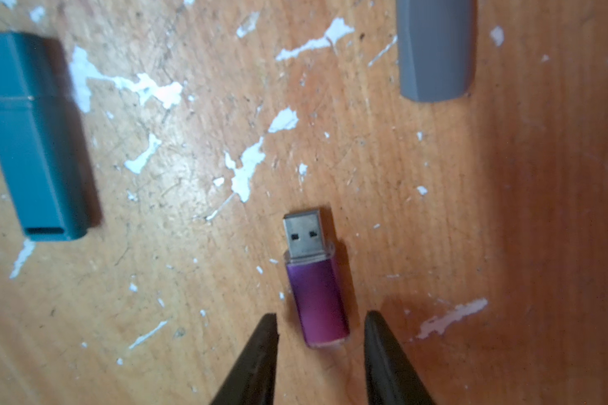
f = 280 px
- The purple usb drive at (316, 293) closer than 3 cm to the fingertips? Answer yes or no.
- Yes
